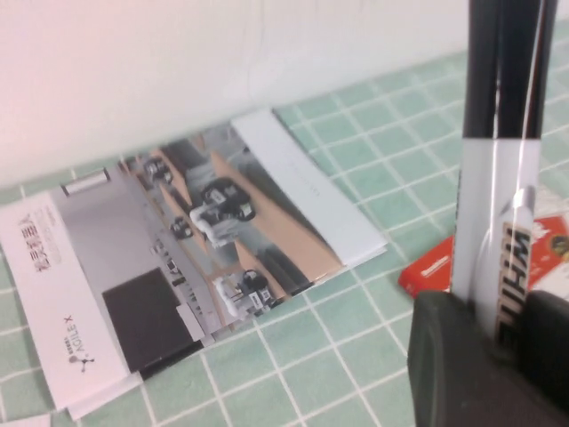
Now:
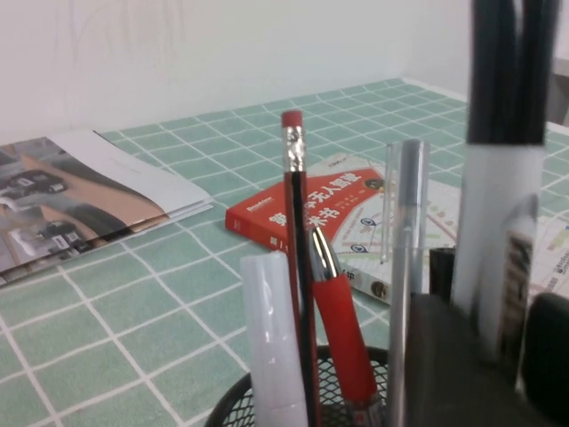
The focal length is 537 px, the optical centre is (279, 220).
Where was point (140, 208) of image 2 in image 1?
[320, 257]
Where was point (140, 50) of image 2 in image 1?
[325, 28]
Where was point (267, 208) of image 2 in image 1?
[442, 274]
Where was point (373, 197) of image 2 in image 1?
[556, 270]
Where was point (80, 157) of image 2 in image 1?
[263, 161]
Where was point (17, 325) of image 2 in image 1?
[226, 391]
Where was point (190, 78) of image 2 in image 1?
[373, 47]
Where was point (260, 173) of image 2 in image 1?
[436, 193]
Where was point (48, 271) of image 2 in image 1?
[246, 327]
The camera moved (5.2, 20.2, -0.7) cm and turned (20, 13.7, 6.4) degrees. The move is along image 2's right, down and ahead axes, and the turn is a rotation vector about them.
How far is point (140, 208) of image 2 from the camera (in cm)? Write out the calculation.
Match in image 1: (320, 257)
Lens distortion: small
With the camera's turn undone = (320, 257) rotated by (-20, -13.7, -6.4) degrees = (203, 463)
Disparity in y = 463 - 208 = 255 px
Pixels from centre = 463 - 220 = 243 px
Depth = (focal length × move down - pixels from centre × move ahead) / disparity = (537 × 20.2 - 243 × (-0.7)) / 255 = (10847.4 - (-170.1)) / 255 = 11017.5 / 255 = 43.2 cm
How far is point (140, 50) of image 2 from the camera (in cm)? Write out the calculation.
Match in image 1: (325, 28)
Lens distortion: small
With the camera's turn undone = (325, 28) rotated by (-20, -13.7, -6.4) degrees = (185, 226)
Disparity in y = 226 - 50 = 176 px
Pixels from centre = 226 - 220 = 6 px
Depth = (focal length × move down - pixels from centre × move ahead) / disparity = (537 × 20.2 - 6 × (-0.7)) / 176 = (10847.4 - (-4.2)) / 176 = 10851.6 / 176 = 61.7 cm
